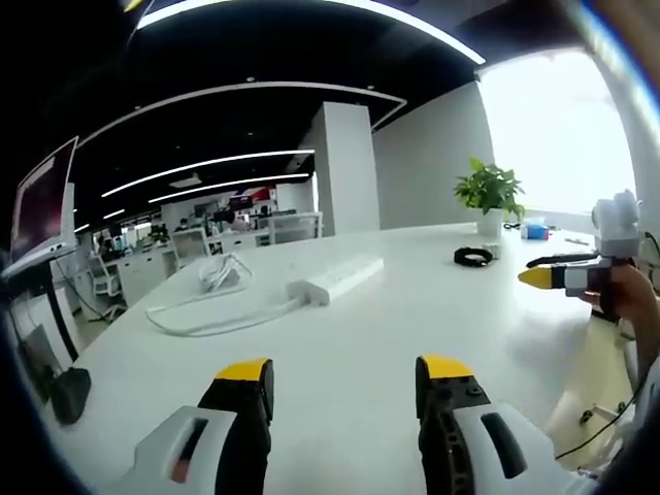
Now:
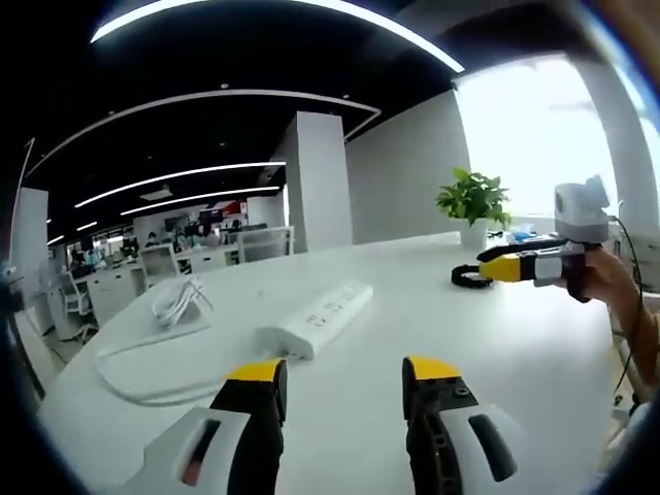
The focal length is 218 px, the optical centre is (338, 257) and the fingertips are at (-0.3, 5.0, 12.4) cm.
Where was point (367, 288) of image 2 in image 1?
[379, 259]
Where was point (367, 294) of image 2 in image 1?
[379, 264]
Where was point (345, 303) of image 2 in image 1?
[360, 266]
